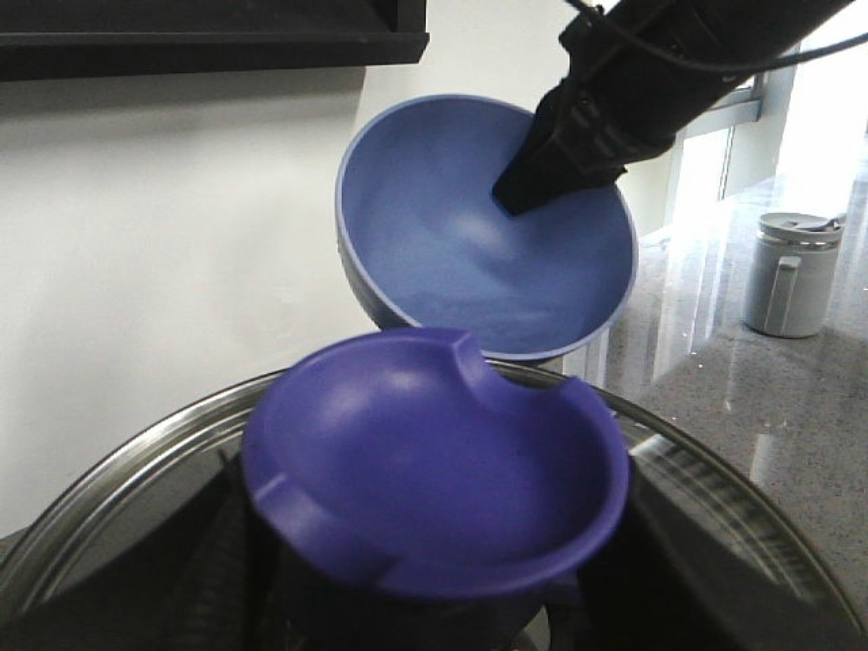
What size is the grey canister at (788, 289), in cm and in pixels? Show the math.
Physical span ≈ 13.8 cm
Opposite edges: (780, 335), (803, 215)
Span in pixels = √((803 - 780)² + (335 - 215)²) = 122 px
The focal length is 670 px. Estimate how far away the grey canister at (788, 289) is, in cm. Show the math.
Distance = focal length · physical span / span in pixels = 670 · 13.8 / 122 = 75.8 cm
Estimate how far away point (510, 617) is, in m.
0.104
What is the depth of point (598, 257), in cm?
34.1
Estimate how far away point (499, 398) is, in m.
0.120
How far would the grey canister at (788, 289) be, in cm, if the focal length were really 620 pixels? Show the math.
Distance = focal length · physical span / span in pixels = 620 · 13.8 / 122 = 70.1 cm
